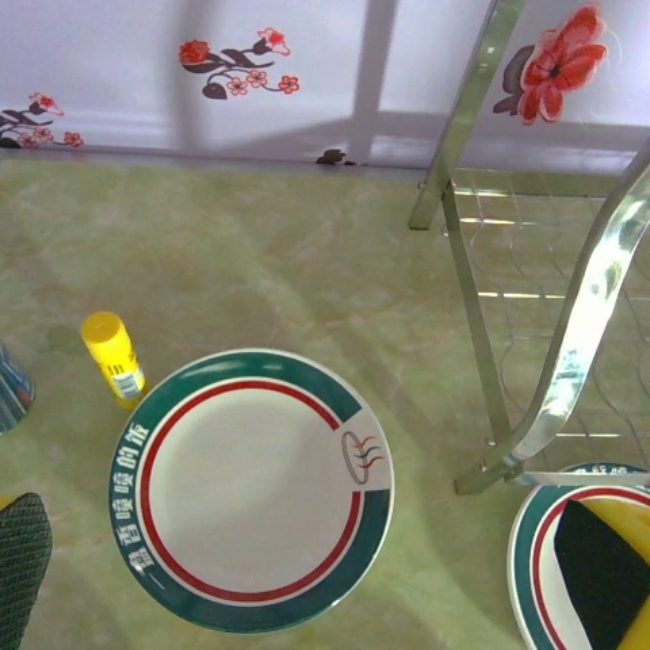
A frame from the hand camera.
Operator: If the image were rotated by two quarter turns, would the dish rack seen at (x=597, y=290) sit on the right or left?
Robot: Left.
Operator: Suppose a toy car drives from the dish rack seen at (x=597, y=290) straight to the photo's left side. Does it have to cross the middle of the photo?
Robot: Yes.
